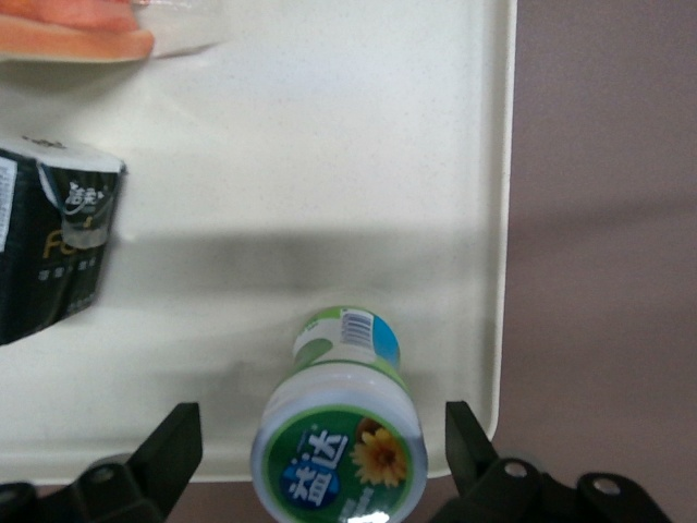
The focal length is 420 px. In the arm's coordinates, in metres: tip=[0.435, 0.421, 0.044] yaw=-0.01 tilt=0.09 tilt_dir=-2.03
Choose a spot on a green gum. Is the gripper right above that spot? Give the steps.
Green gum: at (340, 447)
Where the gripper would land: (327, 406)
Gap right in the image ≈ 0.007 m
Gap up in the image ≈ 0.003 m
Image right, in the arm's axes = (cos(yaw), sin(yaw)) = (cos(-0.01), sin(-0.01)) = (1.000, -0.010)
Image up, in the arm's axes = (-sin(yaw), cos(yaw)) = (0.010, 1.000)
Move = gap right × image right + gap up × image up = 0.007 × (1.000, -0.010) + 0.003 × (0.010, 1.000) = (0.007, 0.003) m
New position = tip + move = (0.435, 0.421) + (0.007, 0.003) = (0.442, 0.424) m
Length of the move = √(0.007² + 0.003²) = 0.008 m
Lined up (within 0.02 m)? 0.008 < 0.02, so yes
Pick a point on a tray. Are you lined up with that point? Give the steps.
Tray: at (327, 163)
Where the gripper would land: (327, 406)
Gap right in the image ≈ -0.002 m
Gap up in the image ≈ 0.088 m
Image right, in the arm's axes = (cos(yaw), sin(yaw)) = (cos(-0.01), sin(-0.01)) = (1.000, -0.010)
Image up, in the arm's axes = (-sin(yaw), cos(yaw)) = (0.010, 1.000)
Move = gap right × image right + gap up × image up = -0.002 × (1.000, -0.010) + 0.088 × (0.010, 1.000) = (-0.001, 0.088) m
New position = tip + move = (0.435, 0.421) + (-0.001, 0.088) = (0.434, 0.509) m
Length of the move = √((-0.001)² + 0.088²) = 0.088 m
Lined up (within 0.02 m)? 0.088 ≥ 0.02, so no
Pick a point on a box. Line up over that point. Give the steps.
Box: at (50, 252)
Where the gripper would land: (327, 406)
Gap right in the image ≈ -0.102 m
Gap up in the image ≈ 0.058 m
Image right, in the arm's axes = (cos(yaw), sin(yaw)) = (cos(-0.01), sin(-0.01)) = (1.000, -0.010)
Image up, in the arm's axes = (-sin(yaw), cos(yaw)) = (0.010, 1.000)
Move = gap right × image right + gap up × image up = -0.102 × (1.000, -0.010) + 0.058 × (0.010, 1.000) = (-0.101, 0.059) m
New position = tip + move = (0.435, 0.421) + (-0.101, 0.059) = (0.334, 0.480) m
Length of the move = √((-0.101)² + 0.059²) = 0.117 m
Lined up already (within 0.02 m)? 0.117 ≥ 0.02, so no
